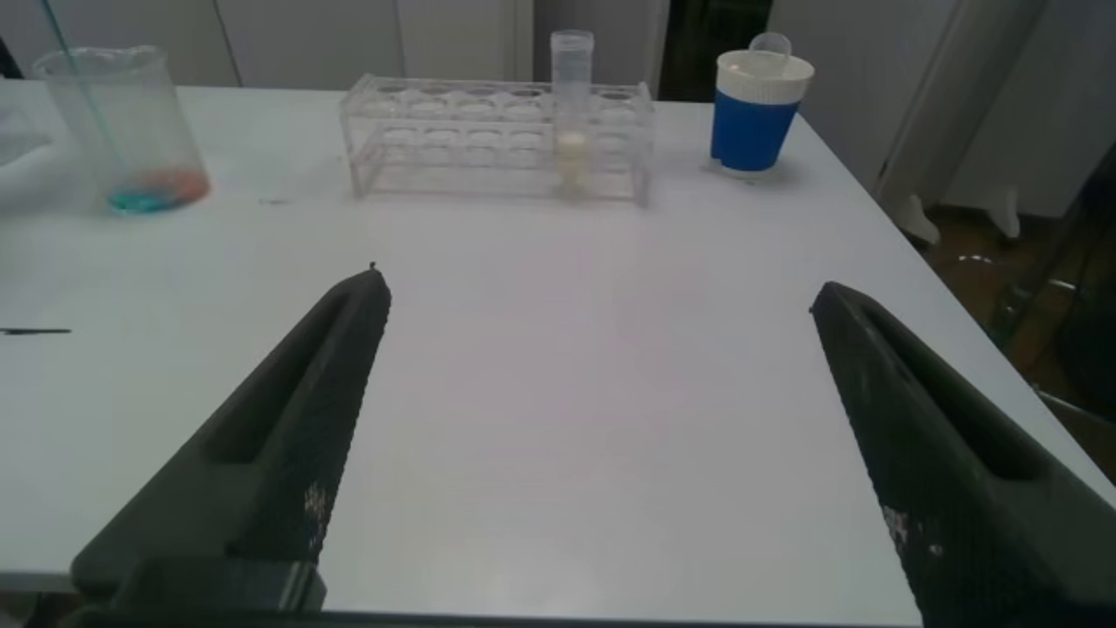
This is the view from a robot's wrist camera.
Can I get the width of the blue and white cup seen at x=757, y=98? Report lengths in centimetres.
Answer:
approximately 6.2 cm
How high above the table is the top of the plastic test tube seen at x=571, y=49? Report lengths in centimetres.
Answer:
approximately 11.5 cm
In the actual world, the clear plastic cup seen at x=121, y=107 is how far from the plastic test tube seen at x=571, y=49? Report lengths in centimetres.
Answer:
approximately 31.3 cm
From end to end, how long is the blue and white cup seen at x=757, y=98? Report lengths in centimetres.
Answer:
approximately 10.0 cm
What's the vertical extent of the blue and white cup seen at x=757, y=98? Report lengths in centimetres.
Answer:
approximately 8.9 cm
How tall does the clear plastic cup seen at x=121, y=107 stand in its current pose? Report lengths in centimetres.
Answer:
approximately 10.1 cm
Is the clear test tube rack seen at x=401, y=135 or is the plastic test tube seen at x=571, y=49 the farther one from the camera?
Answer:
the clear test tube rack
